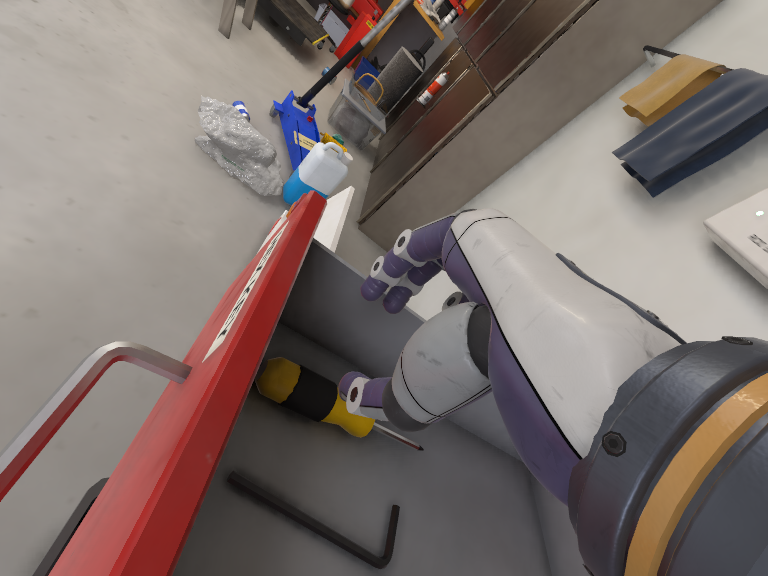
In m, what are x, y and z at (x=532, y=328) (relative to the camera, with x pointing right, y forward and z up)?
(0.035, 0.079, -0.010)

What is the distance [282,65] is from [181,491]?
309.7cm

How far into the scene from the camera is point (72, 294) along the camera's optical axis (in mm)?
878

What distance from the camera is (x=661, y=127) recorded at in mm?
1000

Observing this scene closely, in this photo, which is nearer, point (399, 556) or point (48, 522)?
point (399, 556)

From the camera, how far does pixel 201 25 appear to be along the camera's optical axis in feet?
6.645

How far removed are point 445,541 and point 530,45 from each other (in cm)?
189.8

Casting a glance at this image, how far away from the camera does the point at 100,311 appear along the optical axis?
0.902 m

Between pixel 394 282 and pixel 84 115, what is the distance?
1.560 m

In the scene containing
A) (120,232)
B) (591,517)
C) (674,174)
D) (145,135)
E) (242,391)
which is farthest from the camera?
(145,135)

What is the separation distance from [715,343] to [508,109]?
1793 millimetres

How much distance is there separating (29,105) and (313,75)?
2.275 m

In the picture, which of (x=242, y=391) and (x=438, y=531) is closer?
(x=242, y=391)

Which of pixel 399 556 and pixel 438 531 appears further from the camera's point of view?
pixel 438 531

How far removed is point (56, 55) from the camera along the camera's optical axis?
3.994 ft

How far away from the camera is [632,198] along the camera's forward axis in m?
1.067

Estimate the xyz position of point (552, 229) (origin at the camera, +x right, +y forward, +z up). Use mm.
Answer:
(638, 1260, 221)

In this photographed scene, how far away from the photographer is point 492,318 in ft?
0.302

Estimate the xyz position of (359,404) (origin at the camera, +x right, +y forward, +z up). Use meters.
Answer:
(-0.011, 0.148, -0.052)

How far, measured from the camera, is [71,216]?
97.4cm

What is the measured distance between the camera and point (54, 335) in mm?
811

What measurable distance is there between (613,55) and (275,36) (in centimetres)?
254.3

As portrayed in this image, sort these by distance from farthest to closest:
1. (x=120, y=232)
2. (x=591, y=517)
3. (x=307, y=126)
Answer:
(x=307, y=126) > (x=120, y=232) > (x=591, y=517)
